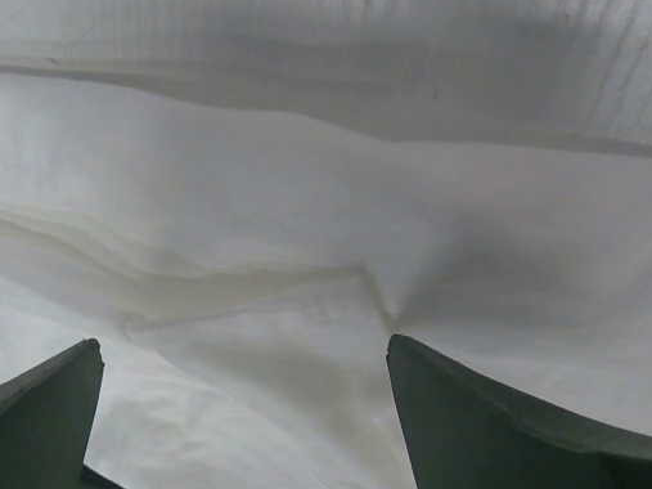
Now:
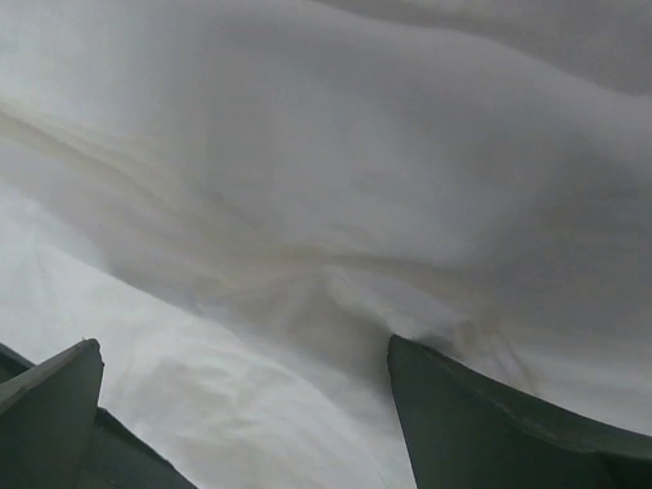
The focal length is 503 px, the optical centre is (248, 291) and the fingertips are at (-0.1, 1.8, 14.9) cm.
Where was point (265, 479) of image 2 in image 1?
out of view
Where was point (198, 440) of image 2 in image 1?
[156, 468]
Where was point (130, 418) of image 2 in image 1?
[94, 458]
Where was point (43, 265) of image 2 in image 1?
out of view
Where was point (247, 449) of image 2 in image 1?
[200, 469]
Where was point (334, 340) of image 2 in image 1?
[258, 359]
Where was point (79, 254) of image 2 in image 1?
[28, 308]
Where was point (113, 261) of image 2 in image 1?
[61, 311]
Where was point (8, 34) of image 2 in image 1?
out of view
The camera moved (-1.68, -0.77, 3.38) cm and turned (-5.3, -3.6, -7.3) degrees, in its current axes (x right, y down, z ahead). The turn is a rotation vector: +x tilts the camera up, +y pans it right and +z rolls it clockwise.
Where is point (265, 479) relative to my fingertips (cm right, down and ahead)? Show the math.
Match in image 1: out of view, so can't triangulate
Estimated depth ≈ 22.1 cm
Right of the camera = (x - centre x) × depth / focal length = (265 - 248) × 22.1 / 503 = 0.7 cm
Down from the camera = (y - centre y) × depth / focal length = (479 - 291) × 22.1 / 503 = 8.3 cm
Offset = (right, down, depth) - fingertips = (0.7, 8.3, 22.1) - (-0.1, 1.8, 14.9) = (0.8, 6.5, 7.2) cm
Between the fingers? no
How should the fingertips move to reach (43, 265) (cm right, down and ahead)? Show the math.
Match in image 1: out of view, so can't triangulate
Estimated depth ≈ 22.1 cm
Right of the camera = (x - centre x) × depth / focal length = (43 - 248) × 22.1 / 503 = -9.0 cm
Down from the camera = (y - centre y) × depth / focal length = (265 - 291) × 22.1 / 503 = -1.1 cm
Offset = (right, down, depth) - fingertips = (-9.0, -1.1, 22.1) - (-0.1, 1.8, 14.9) = (-8.9, -2.9, 7.2) cm
Between the fingers? no
